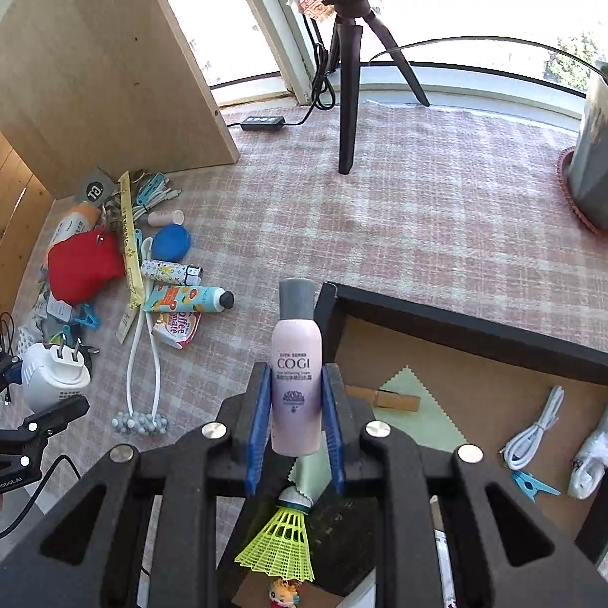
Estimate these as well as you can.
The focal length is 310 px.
> Tallying items from right to left across the image, does the yellow shuttlecock near (282, 543) get tallied before the wooden clothespin near (387, 399)?
(A) yes
(B) no
(B)
> Suppose the pink bottle near (295, 384) and the tripod leg near (347, 104) traded spots. Would the pink bottle near (295, 384) then be nearer the camera than the tripod leg near (347, 104)?
(A) no
(B) yes
(A)
> Compared with the pink bottle near (295, 384), does the wooden clothespin near (387, 399) need the focus ring turned more toward infinity?
(A) no
(B) yes
(B)
